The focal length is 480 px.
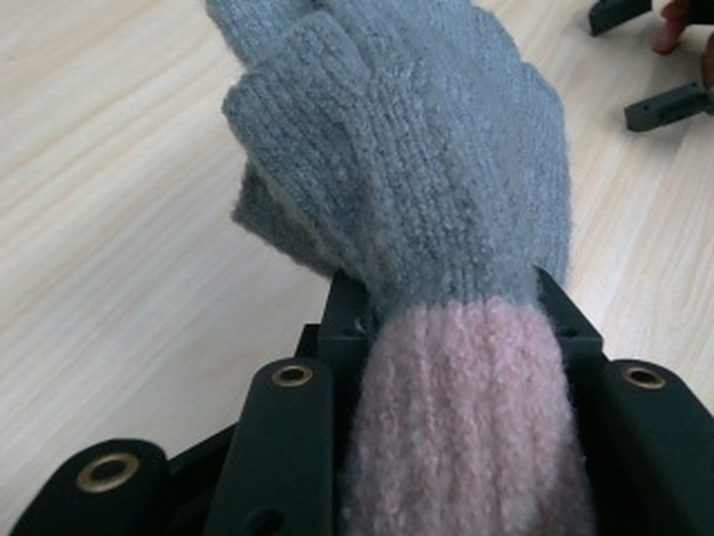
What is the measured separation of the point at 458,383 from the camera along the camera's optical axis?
0.067 metres

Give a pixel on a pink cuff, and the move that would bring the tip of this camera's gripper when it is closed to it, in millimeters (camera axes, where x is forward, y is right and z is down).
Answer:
(458,412), offset (-46, -5, 13)

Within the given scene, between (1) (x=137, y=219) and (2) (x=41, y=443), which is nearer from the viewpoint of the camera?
(2) (x=41, y=443)

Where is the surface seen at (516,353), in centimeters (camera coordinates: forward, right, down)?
(7.0, 2.4, 1.3)

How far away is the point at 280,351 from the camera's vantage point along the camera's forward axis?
0.209 m

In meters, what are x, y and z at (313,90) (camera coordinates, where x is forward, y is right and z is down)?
(0.094, -0.008, -0.034)

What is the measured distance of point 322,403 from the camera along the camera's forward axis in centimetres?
6.7

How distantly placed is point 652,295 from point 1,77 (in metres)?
0.345

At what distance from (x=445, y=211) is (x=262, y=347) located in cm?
14.5

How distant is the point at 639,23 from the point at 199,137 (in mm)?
328

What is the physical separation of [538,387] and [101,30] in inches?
11.21

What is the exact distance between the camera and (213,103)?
25.3 centimetres

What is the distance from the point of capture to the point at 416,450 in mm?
65

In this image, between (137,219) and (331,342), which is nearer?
(331,342)

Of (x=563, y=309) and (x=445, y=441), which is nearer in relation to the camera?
(x=445, y=441)

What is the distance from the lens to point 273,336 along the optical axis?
0.212 m

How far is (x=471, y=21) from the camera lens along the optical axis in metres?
0.125

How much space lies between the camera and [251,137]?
0.097 metres
